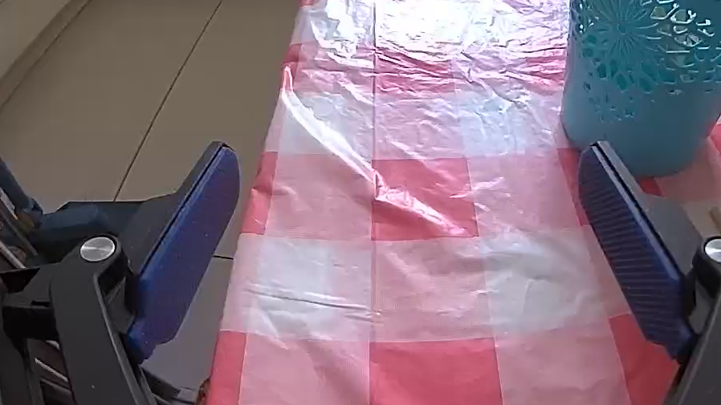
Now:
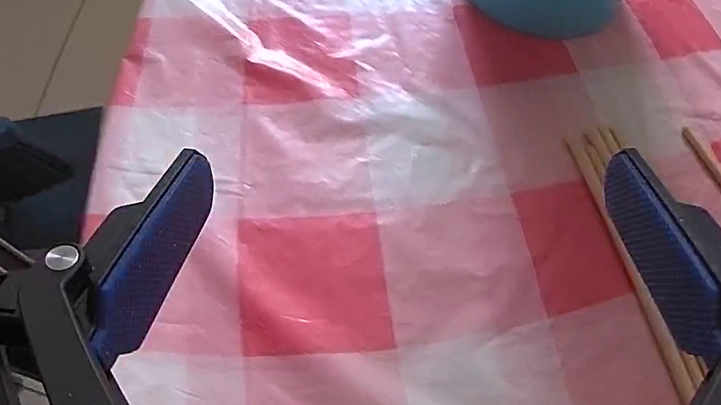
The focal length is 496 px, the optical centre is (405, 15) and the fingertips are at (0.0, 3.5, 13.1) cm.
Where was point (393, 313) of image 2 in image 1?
out of view
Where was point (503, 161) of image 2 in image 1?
[603, 292]
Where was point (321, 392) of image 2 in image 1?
out of view
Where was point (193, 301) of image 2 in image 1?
out of view
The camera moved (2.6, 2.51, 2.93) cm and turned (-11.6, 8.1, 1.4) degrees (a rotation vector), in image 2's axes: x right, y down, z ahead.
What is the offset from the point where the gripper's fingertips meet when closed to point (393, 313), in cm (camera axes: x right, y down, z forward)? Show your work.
Match in image 1: out of view, so can't triangulate
Depth by eye ≈ 15.4 cm
Right of the camera ≈ -0.5 cm
Down from the camera ≈ 10.6 cm
From the fingertips = (right, down, depth) − fingertips = (-0.5, 10.6, 15.4) − (0.0, 3.5, 13.1) = (-0.5, 7.1, 2.3) cm
Would the fingertips close on that exact spot? no
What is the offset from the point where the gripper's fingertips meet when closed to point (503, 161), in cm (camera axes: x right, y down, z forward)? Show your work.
Match in image 1: (603, 292)
Lens distortion: too large to triangulate
Depth by eye ≈ 20.5 cm
Right of the camera ≈ 4.2 cm
Down from the camera ≈ 6.3 cm
From the fingertips = (right, down, depth) − fingertips = (4.2, 6.3, 20.5) − (0.0, 3.5, 13.1) = (4.2, 2.8, 7.4) cm
Would the fingertips close on that exact spot? no
